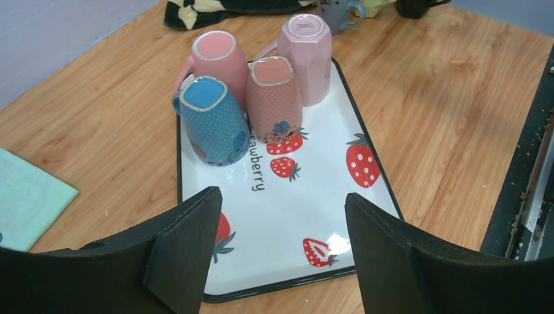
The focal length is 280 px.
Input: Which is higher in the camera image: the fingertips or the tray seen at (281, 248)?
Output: The fingertips
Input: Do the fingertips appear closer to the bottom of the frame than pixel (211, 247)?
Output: No
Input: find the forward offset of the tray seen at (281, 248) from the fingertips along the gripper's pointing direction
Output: 5.3 cm
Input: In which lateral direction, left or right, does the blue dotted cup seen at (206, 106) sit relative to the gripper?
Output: Left
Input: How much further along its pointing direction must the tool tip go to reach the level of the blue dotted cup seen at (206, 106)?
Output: 16.3 cm
